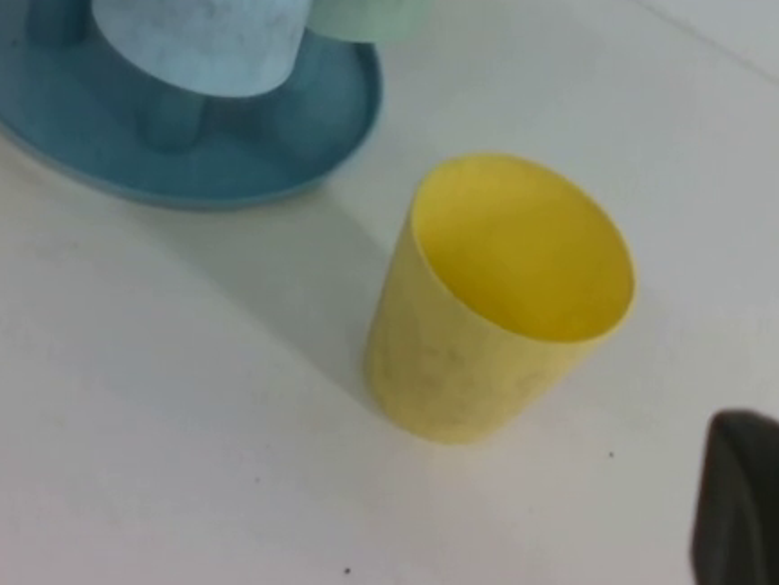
**i wonder if the yellow cup is wider than 10 cm
Write 1 for yes and 0 for no.**
0

**I'd like the real length of the yellow cup, please. Roughly is fine.**
10 cm

**How far back from the lens is the yellow cup? Roughly is fine.**
40 cm

